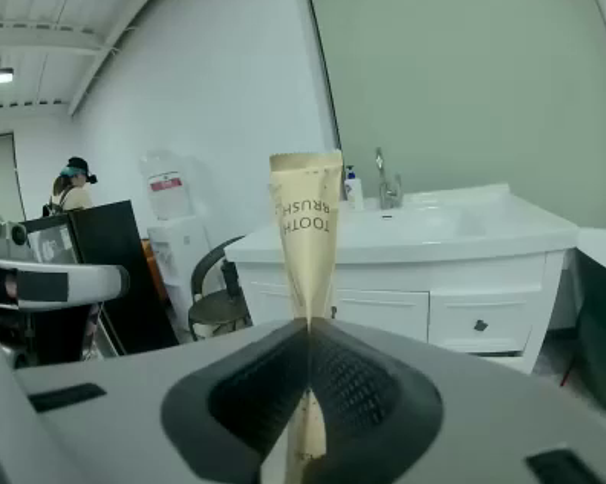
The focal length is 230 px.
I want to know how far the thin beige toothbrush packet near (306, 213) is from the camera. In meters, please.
0.129 m
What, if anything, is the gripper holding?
A beige toothbrush packet
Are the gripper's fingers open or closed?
Closed, pinched together
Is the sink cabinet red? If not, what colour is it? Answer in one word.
White
